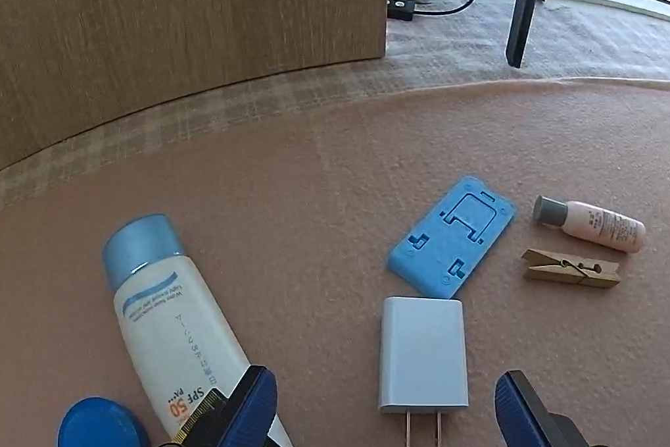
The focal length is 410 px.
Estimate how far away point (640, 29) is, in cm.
42.6
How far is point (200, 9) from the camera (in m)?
0.208
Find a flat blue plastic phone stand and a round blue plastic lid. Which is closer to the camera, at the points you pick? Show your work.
Flat blue plastic phone stand: at (450, 236), depth ≈ 20.8 cm
Round blue plastic lid: at (103, 434), depth ≈ 13.5 cm
Comparison: 13.5 < 20.8
Closer: round blue plastic lid
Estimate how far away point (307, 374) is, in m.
0.175
